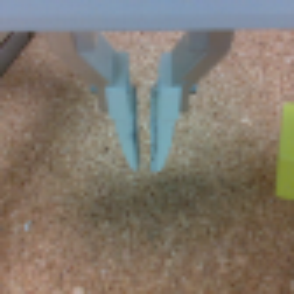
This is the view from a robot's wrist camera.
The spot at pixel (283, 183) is 1.5 centimetres above the table.
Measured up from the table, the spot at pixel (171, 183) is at 0.0 centimetres.
